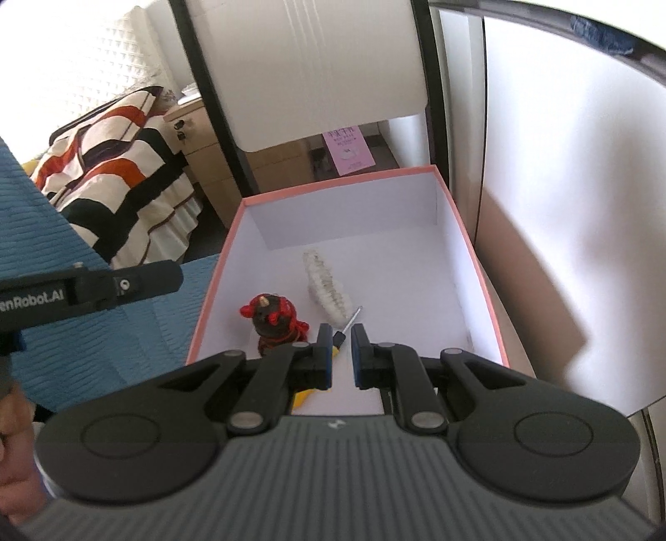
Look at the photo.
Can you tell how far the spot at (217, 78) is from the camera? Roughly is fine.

0.34 m

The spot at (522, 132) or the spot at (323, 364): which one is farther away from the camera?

the spot at (522, 132)

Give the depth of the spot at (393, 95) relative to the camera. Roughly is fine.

0.37 m

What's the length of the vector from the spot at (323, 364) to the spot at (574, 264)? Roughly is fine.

0.30 m

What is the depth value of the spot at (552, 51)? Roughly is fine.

0.18 m

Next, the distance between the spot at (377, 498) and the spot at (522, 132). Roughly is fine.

0.36 m

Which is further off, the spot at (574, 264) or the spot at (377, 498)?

the spot at (574, 264)

